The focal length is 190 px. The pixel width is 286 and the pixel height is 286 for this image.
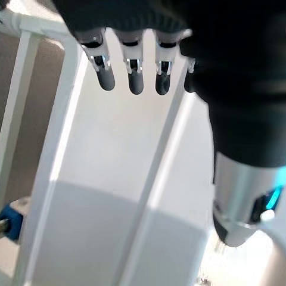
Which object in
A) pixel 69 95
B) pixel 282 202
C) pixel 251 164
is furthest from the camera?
pixel 69 95

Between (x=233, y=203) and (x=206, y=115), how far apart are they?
4.88 inches

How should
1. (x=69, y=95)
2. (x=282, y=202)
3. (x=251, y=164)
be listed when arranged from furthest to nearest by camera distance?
(x=69, y=95) → (x=282, y=202) → (x=251, y=164)

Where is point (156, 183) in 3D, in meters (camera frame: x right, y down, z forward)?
(0.015, 0.044, 0.197)

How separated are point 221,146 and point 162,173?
13.6cm

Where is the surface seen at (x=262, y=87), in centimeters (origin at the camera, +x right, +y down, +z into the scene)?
(3.1, -1.4, 4.7)

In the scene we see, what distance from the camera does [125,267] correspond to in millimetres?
207

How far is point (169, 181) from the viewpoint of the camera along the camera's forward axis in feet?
0.63

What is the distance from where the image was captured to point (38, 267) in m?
0.25

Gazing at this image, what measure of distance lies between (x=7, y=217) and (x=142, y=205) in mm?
274

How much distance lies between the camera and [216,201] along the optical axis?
0.08 metres

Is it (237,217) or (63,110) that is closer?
(237,217)

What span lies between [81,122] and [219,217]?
192mm

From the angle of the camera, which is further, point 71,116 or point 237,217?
point 71,116

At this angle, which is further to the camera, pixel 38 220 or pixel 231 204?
pixel 38 220

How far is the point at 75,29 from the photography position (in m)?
0.08

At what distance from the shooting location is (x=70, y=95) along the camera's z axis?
0.23 metres

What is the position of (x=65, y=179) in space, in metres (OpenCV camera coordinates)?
(-0.095, 0.045, 0.235)

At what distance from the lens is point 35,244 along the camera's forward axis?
24.7cm

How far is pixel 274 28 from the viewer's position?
4.0 centimetres

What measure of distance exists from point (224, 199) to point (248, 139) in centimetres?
2.9

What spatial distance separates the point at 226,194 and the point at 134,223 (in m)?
0.16

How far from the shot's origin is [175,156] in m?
0.19
